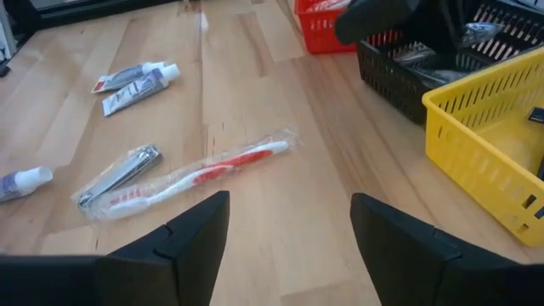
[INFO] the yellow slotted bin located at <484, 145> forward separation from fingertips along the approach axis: 0.05 meters.
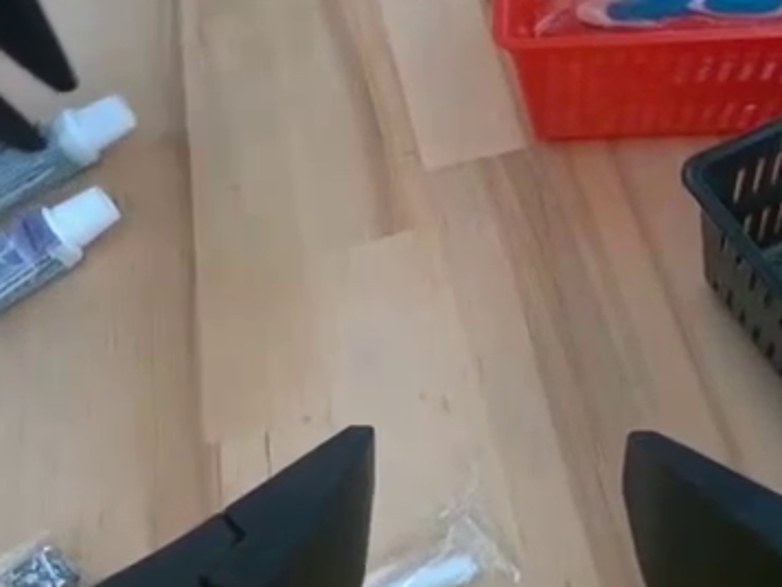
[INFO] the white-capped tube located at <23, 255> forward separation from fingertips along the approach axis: 0.15 meters.
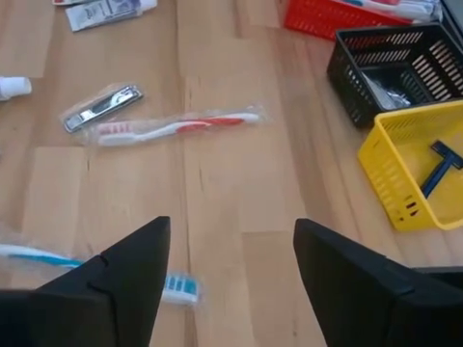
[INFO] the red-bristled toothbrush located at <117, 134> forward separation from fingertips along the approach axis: 0.18 meters.
